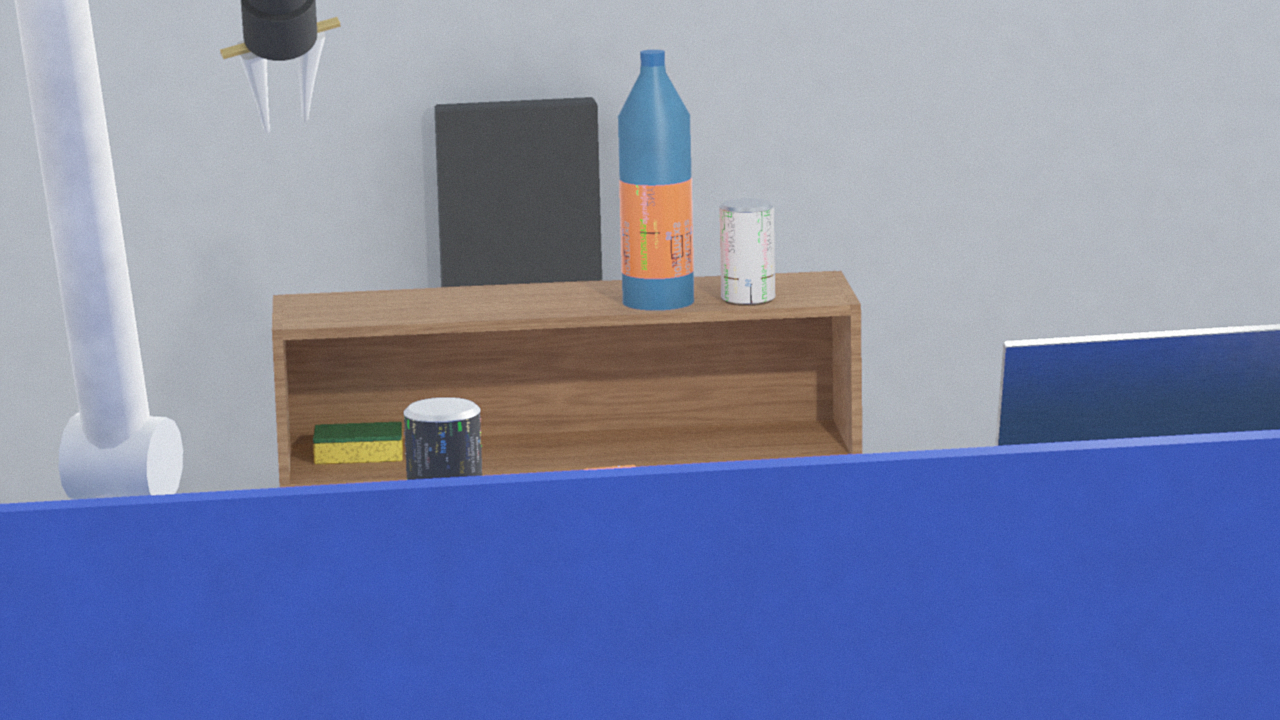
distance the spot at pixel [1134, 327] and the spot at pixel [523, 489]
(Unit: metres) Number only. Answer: 4.31
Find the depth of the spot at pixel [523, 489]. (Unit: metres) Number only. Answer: 2.65
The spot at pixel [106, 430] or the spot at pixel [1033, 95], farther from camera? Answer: spot at pixel [1033, 95]
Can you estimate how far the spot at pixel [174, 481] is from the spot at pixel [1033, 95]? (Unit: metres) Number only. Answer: 3.61
